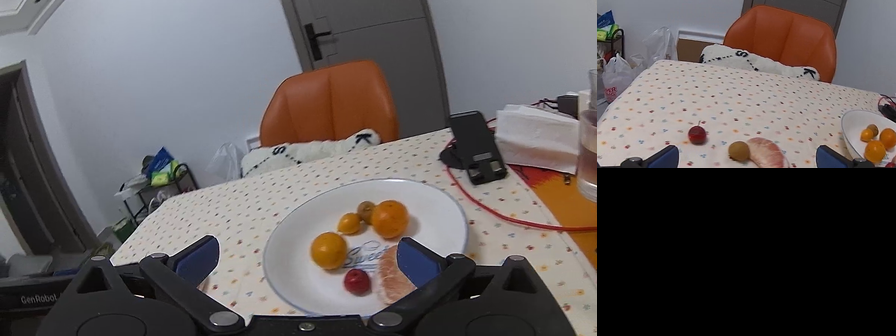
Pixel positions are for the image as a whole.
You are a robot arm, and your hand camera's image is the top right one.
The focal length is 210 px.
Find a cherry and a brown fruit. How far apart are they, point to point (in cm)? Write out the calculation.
Cherry: at (696, 134), depth ≈ 27.3 cm
Brown fruit: at (739, 150), depth ≈ 26.2 cm
Offset across the image ≈ 6.1 cm
Depth offset = 27.3 - 26.2 = 1.1 cm
Total distance = sqrt(offset across the image^2 + depth offset^2) = sqrt(6.1^2 + 1.1^2) = 6.2 cm
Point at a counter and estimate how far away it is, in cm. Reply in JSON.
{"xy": [722, 101], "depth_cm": 39.2}
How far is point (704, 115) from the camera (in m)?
0.339
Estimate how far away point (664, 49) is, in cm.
143.9
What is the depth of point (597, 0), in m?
1.343
